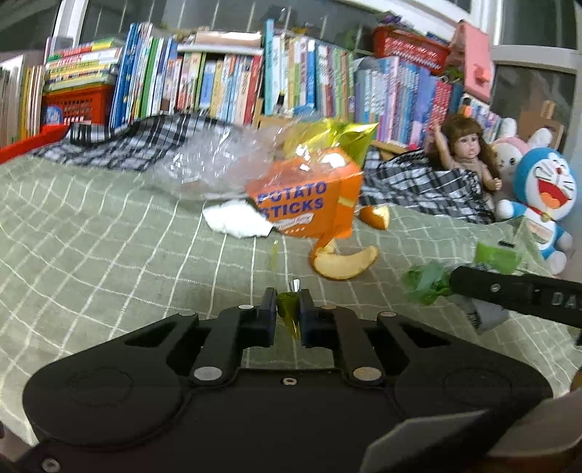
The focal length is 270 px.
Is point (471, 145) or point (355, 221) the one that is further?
point (471, 145)

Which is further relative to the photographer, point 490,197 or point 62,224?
point 490,197

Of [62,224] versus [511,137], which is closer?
[62,224]

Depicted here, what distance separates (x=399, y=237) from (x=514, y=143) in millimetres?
495

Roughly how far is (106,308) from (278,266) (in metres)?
0.148

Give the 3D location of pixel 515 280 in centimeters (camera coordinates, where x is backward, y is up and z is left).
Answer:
(-10.8, -2.8, -12.5)

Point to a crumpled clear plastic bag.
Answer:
(211, 167)

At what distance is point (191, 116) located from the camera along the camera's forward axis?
531 mm

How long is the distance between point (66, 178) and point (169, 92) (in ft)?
1.263

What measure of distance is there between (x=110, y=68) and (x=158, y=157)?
11.77 inches

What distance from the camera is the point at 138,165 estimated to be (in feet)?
1.282

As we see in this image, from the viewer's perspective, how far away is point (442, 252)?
32.3 cm

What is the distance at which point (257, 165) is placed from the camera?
0.231 meters

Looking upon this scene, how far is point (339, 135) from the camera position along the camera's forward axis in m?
0.322

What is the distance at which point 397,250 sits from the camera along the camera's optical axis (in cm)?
30.8

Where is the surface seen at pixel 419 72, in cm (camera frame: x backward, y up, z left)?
(-56.3, 40.7, -34.2)

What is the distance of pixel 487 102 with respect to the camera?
55.9cm

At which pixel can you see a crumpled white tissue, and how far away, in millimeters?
[236,218], 255 millimeters

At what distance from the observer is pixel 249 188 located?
247 mm

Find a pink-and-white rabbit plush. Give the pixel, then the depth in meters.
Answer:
[509,153], 0.480 meters
